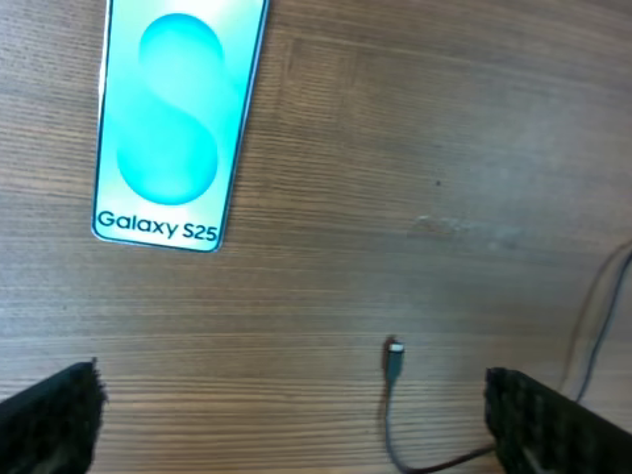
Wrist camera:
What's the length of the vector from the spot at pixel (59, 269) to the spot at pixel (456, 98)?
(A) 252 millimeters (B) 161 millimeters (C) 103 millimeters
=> (A)
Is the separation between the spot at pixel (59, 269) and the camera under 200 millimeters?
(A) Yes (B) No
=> (B)
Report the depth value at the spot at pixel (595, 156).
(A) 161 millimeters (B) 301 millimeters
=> (B)
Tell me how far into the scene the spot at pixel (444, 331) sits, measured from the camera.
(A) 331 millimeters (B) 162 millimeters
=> (A)
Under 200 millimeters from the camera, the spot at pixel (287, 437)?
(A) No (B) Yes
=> (A)
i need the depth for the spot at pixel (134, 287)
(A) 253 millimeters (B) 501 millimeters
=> (A)
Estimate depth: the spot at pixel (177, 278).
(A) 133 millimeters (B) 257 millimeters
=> (B)
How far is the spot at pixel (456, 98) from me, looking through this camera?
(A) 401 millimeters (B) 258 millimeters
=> (B)
